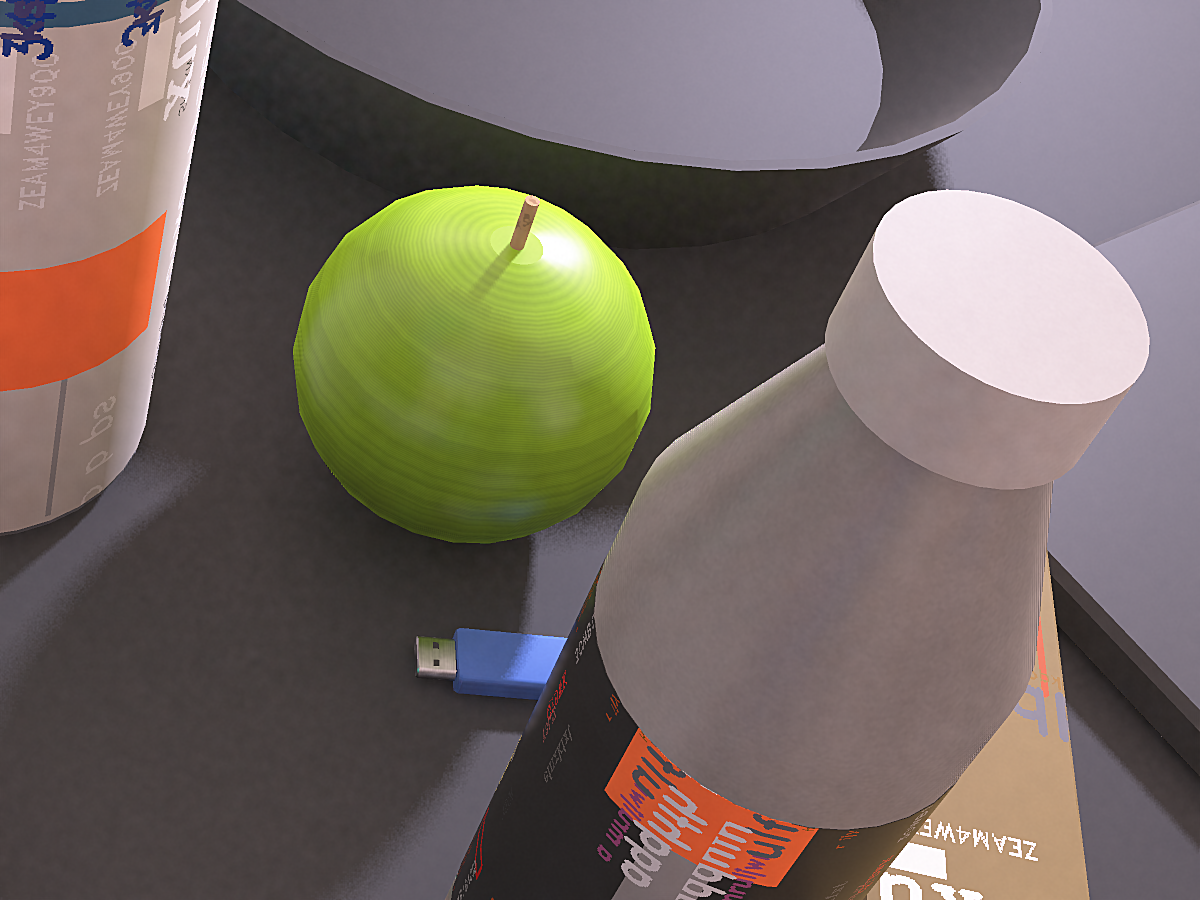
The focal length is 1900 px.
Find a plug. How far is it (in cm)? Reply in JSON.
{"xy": [489, 662], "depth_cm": 33.0}
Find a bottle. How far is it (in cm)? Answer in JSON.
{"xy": [824, 583], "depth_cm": 20.0}
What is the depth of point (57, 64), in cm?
24.8
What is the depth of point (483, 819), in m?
0.277
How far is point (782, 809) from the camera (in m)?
0.216
